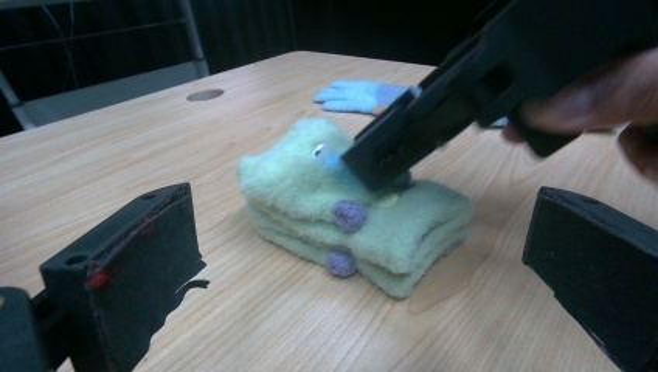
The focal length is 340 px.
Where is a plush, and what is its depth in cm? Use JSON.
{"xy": [377, 234], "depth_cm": 15.4}
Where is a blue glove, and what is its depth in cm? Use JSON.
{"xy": [353, 96], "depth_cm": 37.1}
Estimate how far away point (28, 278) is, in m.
0.19
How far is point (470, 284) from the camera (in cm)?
16.1
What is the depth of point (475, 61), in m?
0.10
